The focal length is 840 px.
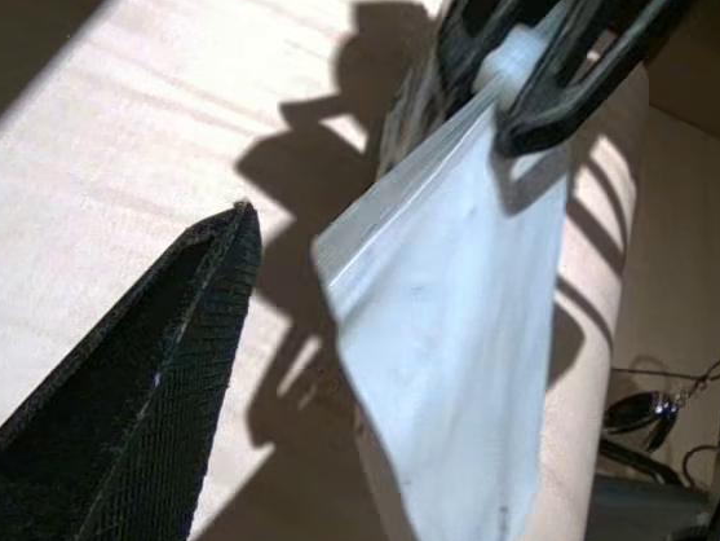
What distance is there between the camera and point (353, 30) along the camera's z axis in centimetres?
32.0

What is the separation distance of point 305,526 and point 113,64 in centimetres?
15.5

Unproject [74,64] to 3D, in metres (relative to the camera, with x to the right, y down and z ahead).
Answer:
(-0.086, -0.063, 0.273)

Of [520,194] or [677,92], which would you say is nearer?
[520,194]

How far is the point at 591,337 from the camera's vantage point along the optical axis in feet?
0.927

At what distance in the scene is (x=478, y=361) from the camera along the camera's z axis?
0.426 ft

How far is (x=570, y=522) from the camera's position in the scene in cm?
24.5

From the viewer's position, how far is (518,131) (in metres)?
0.121

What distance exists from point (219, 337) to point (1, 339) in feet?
0.428

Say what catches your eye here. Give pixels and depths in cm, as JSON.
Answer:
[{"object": "bag", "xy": [445, 333], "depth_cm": 11.9}]

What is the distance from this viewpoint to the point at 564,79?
125 millimetres

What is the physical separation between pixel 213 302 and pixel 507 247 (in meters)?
0.049

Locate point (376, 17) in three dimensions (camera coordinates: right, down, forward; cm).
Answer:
(0.7, -9.7, 32.7)

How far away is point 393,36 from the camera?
0.323m

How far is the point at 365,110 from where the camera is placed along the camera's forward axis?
0.300 m

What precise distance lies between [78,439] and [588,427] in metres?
0.208

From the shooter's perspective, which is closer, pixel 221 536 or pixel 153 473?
pixel 153 473

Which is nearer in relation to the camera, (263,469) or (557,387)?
(263,469)
